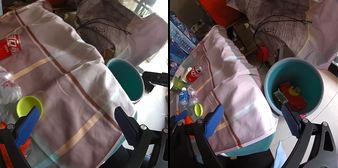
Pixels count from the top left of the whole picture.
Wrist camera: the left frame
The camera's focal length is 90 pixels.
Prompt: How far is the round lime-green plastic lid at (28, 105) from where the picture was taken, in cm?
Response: 17 centimetres

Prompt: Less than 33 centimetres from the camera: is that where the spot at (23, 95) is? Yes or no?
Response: Yes

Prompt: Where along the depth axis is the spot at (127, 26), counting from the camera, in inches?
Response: 21 inches

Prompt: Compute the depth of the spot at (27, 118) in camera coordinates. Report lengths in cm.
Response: 8 centimetres

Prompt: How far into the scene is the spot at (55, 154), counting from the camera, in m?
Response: 0.14 metres

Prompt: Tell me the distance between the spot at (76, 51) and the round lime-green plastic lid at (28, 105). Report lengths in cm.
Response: 20 centimetres

